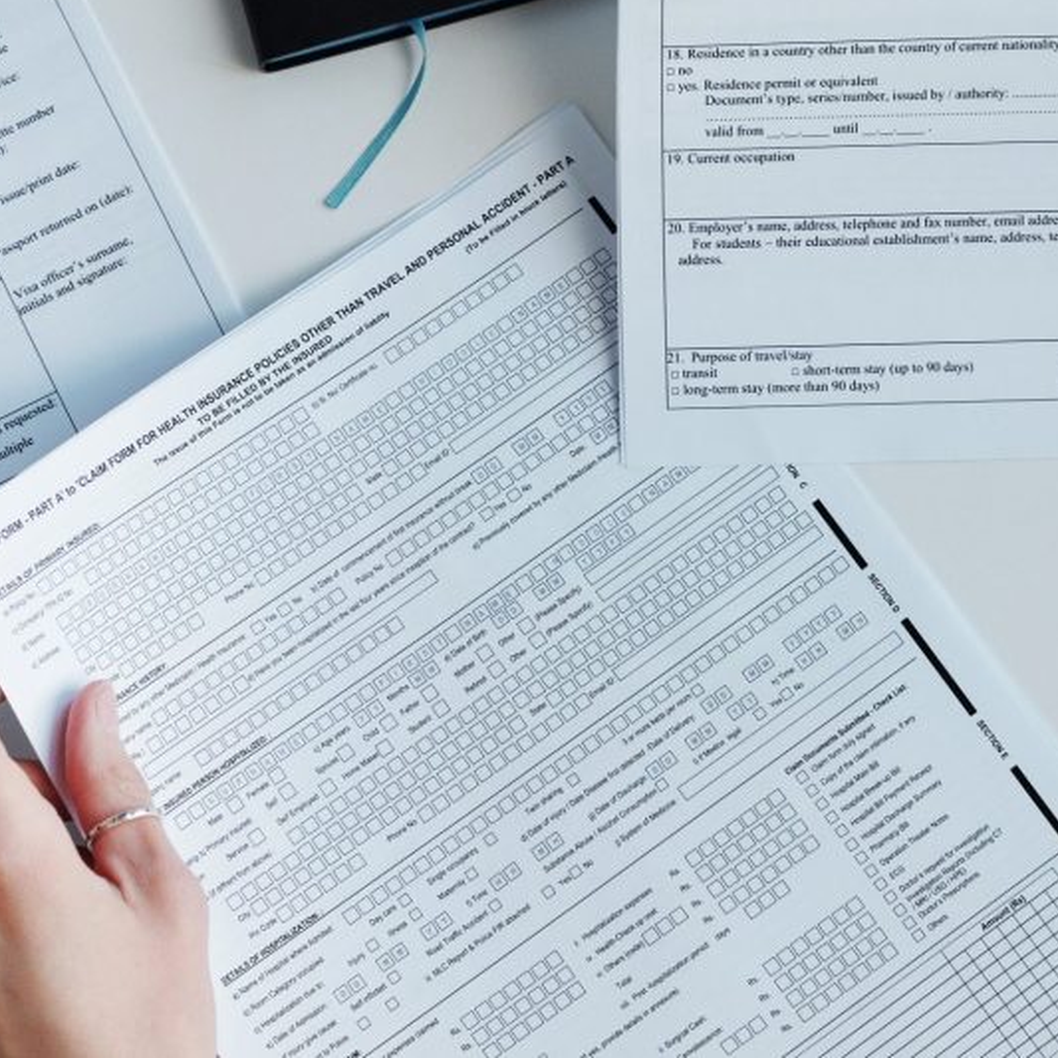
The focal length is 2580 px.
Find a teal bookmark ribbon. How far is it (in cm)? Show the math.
Location: (386, 128)
Endpoints: (340, 207), (425, 22)
Size in the image = sqrt((425 - 340)**2 + (207 - 22)**2) = 204 px
True size ~ 5.2 cm
Distance = focal length * true size / size in the image = 2580 * 5.2 / 204 = 65.8 cm
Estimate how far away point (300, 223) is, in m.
0.658
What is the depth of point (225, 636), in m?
0.643
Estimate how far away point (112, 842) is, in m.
0.624
